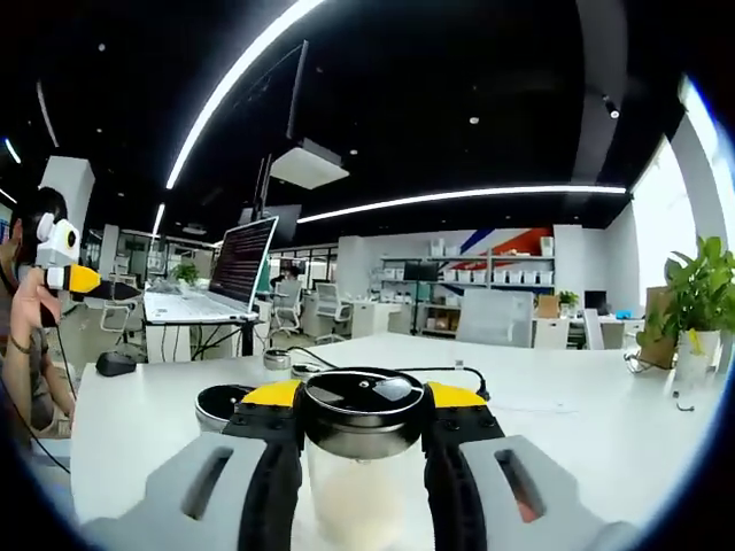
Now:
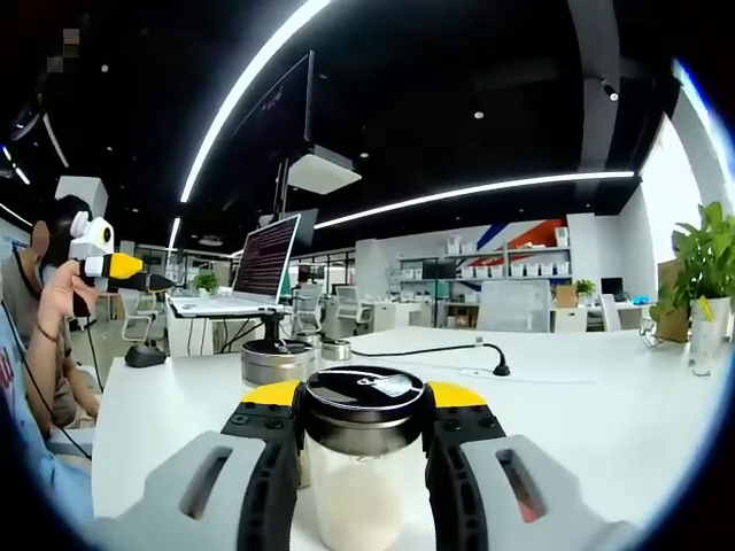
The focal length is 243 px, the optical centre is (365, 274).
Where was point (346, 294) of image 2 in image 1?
[326, 291]
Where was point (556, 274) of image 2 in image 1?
[539, 283]
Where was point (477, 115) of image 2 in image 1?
[472, 120]
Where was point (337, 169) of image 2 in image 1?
[324, 164]
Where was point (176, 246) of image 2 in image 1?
[159, 232]
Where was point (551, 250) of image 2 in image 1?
[536, 259]
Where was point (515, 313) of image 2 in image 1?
[496, 321]
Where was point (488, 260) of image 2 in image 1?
[471, 264]
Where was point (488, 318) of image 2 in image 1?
[469, 324]
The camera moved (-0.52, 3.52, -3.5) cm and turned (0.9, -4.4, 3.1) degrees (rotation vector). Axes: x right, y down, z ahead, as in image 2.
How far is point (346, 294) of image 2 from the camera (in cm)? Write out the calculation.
In image 1: (326, 291)
Lens distortion: small
With the camera's turn undone = (326, 291) rotated by (-0.9, 4.4, -3.1) degrees = (346, 296)
Disparity in y = 296 - 294 = 2 px, too small to triangulate
Depth: about 398.4 cm
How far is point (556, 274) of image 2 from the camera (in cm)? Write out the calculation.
In image 1: (539, 283)
Lens distortion: too large to triangulate
Depth: about 348.5 cm
